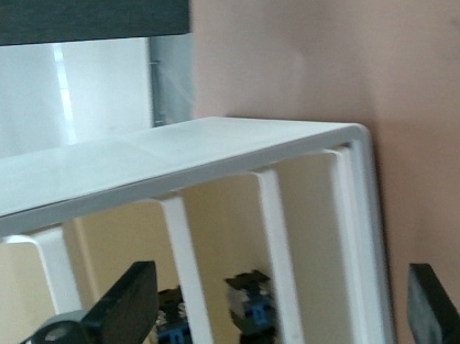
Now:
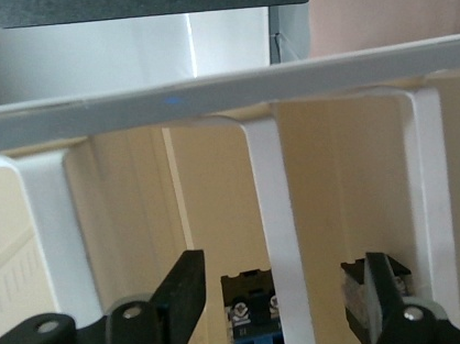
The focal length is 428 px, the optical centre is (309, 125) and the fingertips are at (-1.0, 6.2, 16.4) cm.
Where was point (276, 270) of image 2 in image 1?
[183, 287]
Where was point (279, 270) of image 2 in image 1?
[185, 286]
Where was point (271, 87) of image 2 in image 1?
[177, 182]
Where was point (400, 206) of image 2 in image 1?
[260, 238]
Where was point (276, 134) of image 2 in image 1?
[182, 205]
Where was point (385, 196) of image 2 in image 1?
[251, 232]
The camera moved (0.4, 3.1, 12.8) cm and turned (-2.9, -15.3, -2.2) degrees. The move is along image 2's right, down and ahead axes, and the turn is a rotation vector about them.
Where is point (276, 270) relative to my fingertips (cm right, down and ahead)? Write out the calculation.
Match in image 1: (183, 287)
Lens distortion: small, but the shift is too small to rely on once the turn is undone
Depth ≈ 16.0 cm
Right of the camera = (x - centre x) × depth / focal length = (276 - 309) × 16.0 / 428 = -1.2 cm
Down from the camera = (y - centre y) × depth / focal length = (270 - 125) × 16.0 / 428 = 5.4 cm
From the fingertips = (right, down, depth) - fingertips = (-1.2, 5.4, 16.0) - (-1.0, 6.2, 16.4) = (-0.2, -0.8, -0.4) cm
Between the fingers? yes
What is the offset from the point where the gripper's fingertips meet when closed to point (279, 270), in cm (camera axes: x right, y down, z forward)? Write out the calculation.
Match in image 1: (185, 286)
Lens distortion: small
Corrected for the turn = (185, 286) rotated by (2.9, 15.3, 2.2) degrees = (298, 253)
Disparity in x = 298 - 279 = 19 px
Pixels from centre = 298 - 309 = -11 px
Depth = (focal length × move right - pixels from centre × move ahead) / disparity = (428 × 0.4 - (-11) × 12.8) / 19 = (171.2 - (-140.8)) / 19 = 312 / 19 = 16.4 cm
Right of the camera = (x - centre x) × depth / focal length = (279 - 309) × 16.4 / 428 = -1.1 cm
Down from the camera = (y - centre y) × depth / focal length = (270 - 125) × 16.4 / 428 = 5.6 cm
From the fingertips = (right, down, depth) - fingertips = (-1.1, 5.6, 16.4) - (-1.0, 6.2, 16.4) = (-0.1, -0.6, 0.0) cm
Between the fingers? yes
